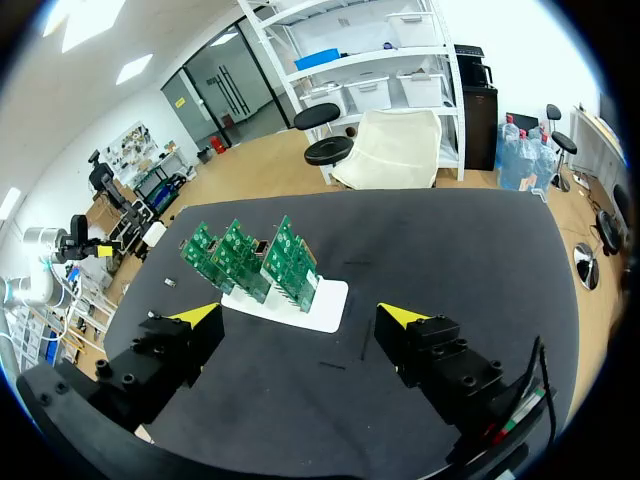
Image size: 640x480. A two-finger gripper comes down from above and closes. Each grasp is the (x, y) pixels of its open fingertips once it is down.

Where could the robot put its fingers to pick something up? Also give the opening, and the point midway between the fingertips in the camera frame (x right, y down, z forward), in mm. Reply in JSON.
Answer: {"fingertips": [[259, 284], [307, 233]], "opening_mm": 74, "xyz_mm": [-23, 26, 217]}

